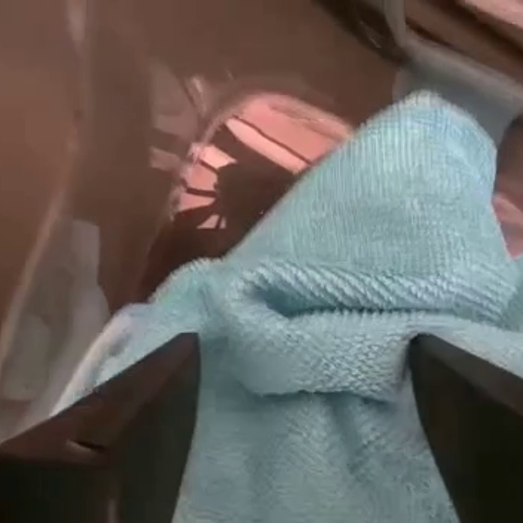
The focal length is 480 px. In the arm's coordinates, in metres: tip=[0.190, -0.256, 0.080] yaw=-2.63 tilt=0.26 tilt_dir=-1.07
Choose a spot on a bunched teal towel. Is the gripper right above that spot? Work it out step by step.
Bunched teal towel: pixel (367, 283)
Where the gripper would land: (312, 353)
Gap right in the image ≈ 0.012 m
Gap up in the image ≈ 0.016 m
Image right, in the arm's axes = (cos(yaw), sin(yaw)) = (cos(-2.63), sin(-2.63)) = (-0.872, -0.490)
Image up, in the arm's axes = (-sin(yaw), cos(yaw)) = (0.490, -0.872)
Move = gap right × image right + gap up × image up = 0.012 × (-0.872, -0.490) + 0.016 × (0.490, -0.872) = (-0.003, -0.020) m
New position = tip + move = (0.190, -0.256) + (-0.003, -0.020) = (0.187, -0.276) m
Distance to move = √((-0.003)² + (-0.020)²) = 0.02022 m
Lined up (within 0.02 m)? 0.02022 ≥ 0.02, so no
